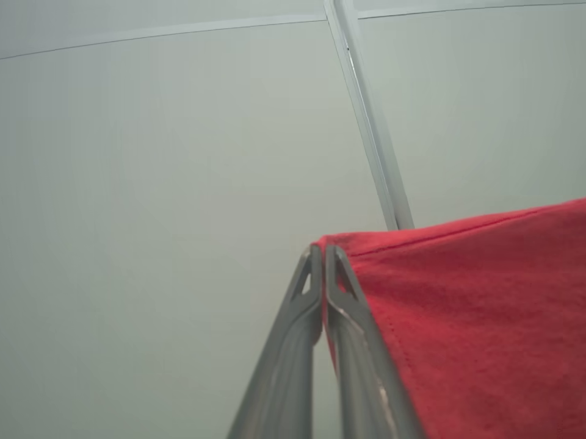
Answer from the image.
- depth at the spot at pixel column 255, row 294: 62.8 cm
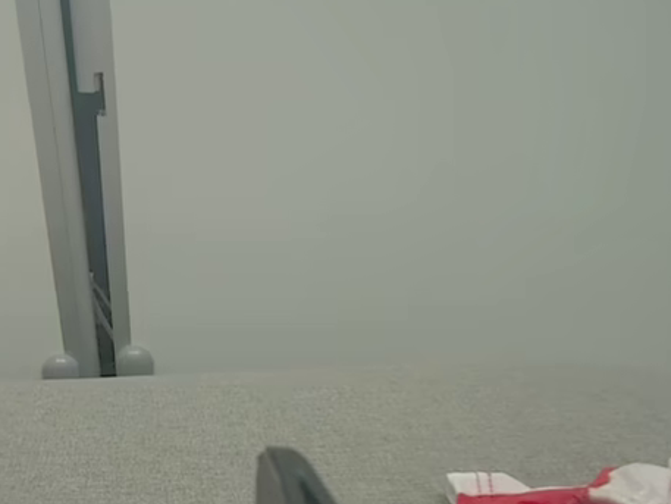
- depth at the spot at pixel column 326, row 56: 67.7 cm
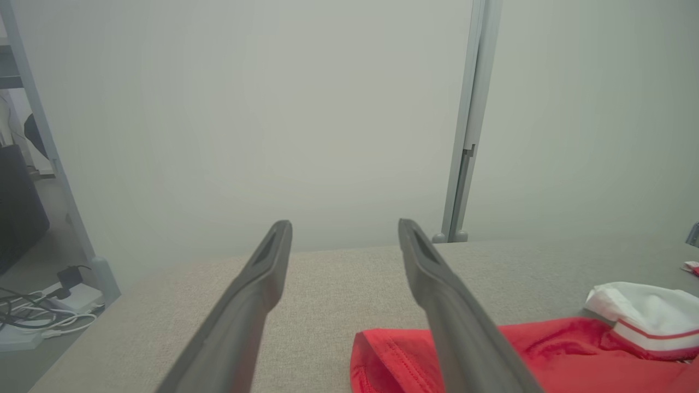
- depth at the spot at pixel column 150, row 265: 72.2 cm
